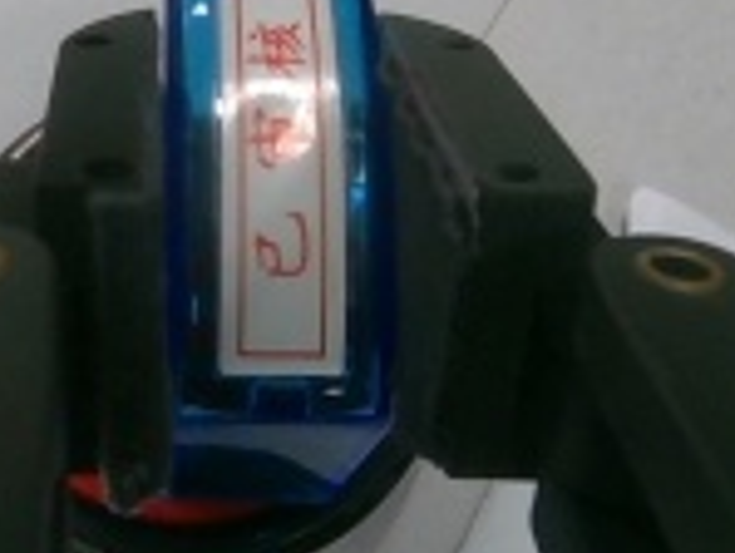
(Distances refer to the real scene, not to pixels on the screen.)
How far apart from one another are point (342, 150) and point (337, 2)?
1.8 centimetres

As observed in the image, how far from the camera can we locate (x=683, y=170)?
0.573 feet

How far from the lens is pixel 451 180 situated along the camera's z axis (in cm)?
9.1

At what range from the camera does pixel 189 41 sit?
10.6 cm

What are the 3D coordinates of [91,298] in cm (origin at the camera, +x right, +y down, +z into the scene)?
(-2.3, 0.2, 8.6)

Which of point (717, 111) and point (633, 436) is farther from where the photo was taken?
point (717, 111)

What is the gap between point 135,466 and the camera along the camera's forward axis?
0.310 feet

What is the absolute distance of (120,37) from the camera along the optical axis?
0.354 feet

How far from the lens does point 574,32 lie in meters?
0.180

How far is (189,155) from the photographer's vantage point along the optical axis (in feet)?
0.336

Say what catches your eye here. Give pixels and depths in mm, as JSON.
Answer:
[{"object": "blue stamp", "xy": [278, 199], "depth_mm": 103}]

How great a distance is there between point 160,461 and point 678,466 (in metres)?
0.046

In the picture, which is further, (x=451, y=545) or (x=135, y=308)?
(x=451, y=545)

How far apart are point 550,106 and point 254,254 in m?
0.086

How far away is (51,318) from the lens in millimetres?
73

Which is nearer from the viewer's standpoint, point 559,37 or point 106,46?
point 106,46

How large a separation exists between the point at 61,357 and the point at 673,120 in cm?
12.6

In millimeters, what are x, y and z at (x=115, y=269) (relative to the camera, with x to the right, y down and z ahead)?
(-20, -1, 84)
